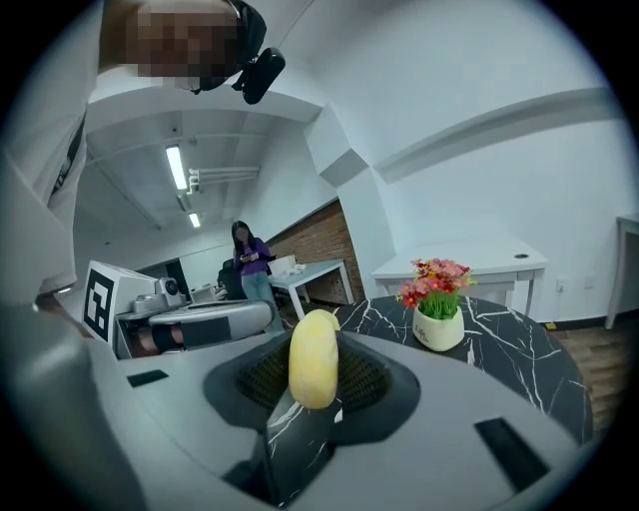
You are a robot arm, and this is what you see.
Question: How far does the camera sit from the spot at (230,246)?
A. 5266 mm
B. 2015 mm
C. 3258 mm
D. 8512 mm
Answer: A. 5266 mm

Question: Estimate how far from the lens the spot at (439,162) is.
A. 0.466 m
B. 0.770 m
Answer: B. 0.770 m

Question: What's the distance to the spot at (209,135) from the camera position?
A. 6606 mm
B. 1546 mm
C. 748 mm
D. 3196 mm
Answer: B. 1546 mm

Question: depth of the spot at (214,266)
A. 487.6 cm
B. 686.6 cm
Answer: A. 487.6 cm

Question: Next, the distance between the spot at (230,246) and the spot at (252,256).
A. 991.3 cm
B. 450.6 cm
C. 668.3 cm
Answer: B. 450.6 cm

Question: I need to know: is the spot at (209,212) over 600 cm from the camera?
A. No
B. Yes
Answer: A. No

